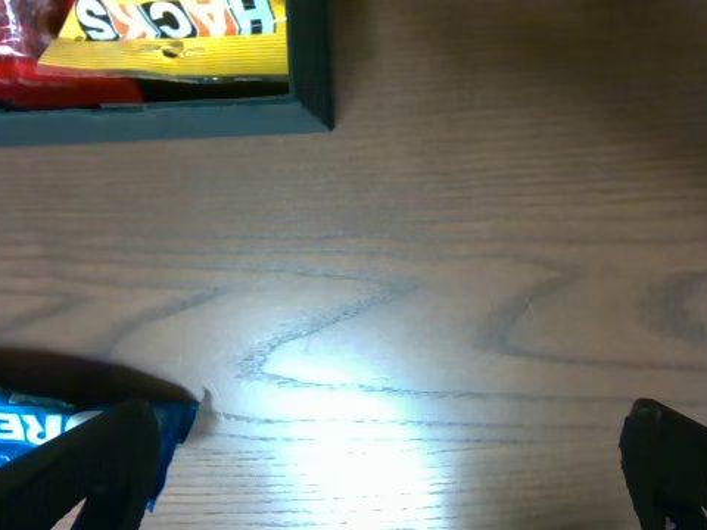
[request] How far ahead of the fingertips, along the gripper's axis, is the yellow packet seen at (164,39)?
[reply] 158 millimeters
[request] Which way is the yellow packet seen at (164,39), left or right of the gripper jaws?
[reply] left
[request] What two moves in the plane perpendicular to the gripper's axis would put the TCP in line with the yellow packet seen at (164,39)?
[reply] 99 millimeters left, then 74 millimeters up
